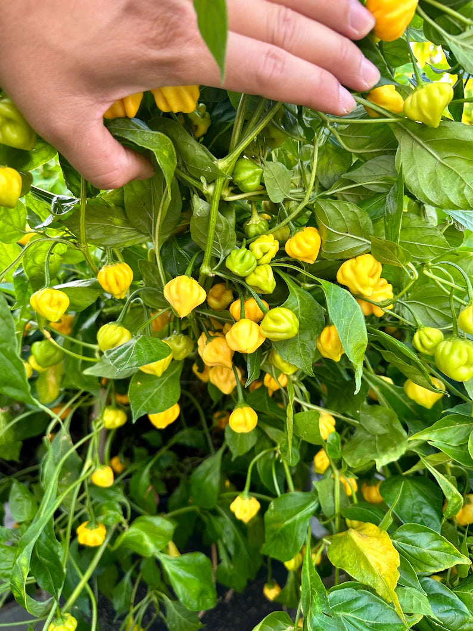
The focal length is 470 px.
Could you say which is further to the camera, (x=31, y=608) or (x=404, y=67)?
(x=404, y=67)

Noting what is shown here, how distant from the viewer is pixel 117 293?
34 cm

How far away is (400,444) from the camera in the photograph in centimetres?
36

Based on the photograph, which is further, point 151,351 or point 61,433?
point 61,433

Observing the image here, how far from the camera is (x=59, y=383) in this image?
0.51 meters

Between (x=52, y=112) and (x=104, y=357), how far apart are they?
17cm

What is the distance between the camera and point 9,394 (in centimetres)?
21

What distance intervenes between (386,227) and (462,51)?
0.33ft

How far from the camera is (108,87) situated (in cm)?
22

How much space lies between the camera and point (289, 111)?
0.29 metres

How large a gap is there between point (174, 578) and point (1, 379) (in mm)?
340

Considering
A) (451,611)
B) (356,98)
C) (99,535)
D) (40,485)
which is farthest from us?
(40,485)

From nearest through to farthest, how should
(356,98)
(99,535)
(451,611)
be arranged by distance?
1. (356,98)
2. (451,611)
3. (99,535)

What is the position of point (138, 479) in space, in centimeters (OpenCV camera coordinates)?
(-12, 19, 56)

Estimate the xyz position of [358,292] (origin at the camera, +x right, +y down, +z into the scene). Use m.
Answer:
(0.08, -0.02, 0.31)

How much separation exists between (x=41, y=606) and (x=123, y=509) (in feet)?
0.87

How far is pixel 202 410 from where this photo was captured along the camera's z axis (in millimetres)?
618

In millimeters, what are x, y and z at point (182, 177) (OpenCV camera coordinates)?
(-34, -86, 295)

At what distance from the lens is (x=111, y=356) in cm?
30

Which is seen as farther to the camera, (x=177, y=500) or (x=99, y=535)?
(x=177, y=500)

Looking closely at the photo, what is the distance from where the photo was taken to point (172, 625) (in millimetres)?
532

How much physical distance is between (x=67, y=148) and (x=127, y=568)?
53 centimetres

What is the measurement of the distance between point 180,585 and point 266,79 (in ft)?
1.47
